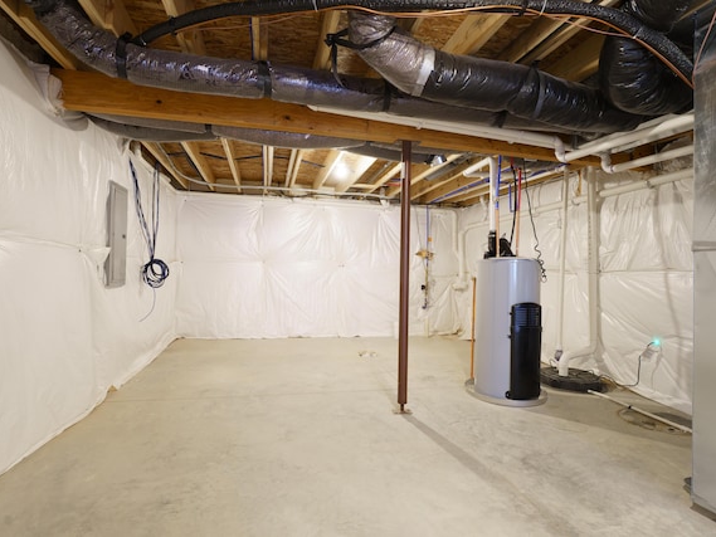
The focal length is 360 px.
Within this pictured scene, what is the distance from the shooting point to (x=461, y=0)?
4.83 feet

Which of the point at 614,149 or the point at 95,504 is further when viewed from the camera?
the point at 614,149

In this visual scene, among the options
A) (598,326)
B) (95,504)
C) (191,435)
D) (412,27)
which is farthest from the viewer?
(598,326)

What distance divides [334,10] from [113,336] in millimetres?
2875

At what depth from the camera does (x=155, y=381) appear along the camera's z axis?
3189 millimetres

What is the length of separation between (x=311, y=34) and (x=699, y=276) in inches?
89.8

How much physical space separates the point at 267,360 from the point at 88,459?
2.15m

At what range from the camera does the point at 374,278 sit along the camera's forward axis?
566 cm

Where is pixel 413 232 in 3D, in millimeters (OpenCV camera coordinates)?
(913, -599, 5861)

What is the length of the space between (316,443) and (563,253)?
311 cm

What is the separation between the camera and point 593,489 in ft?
5.70

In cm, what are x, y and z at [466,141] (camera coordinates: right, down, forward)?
(85, -99, 278)

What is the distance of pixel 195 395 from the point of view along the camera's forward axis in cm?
288

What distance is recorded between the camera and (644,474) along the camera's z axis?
187cm

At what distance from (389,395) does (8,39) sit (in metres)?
3.29

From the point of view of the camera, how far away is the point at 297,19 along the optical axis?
187cm

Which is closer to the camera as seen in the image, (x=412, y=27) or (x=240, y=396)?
(x=412, y=27)

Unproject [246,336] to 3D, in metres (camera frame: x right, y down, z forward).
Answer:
(-1.65, 1.00, 5.22)

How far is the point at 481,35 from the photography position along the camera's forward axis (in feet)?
6.01

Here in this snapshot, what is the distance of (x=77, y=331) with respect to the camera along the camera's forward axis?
93.1 inches

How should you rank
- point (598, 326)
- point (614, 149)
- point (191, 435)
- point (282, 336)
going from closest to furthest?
1. point (191, 435)
2. point (614, 149)
3. point (598, 326)
4. point (282, 336)

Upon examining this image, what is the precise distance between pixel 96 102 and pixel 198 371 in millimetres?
2463

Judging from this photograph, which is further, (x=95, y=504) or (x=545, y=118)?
(x=545, y=118)
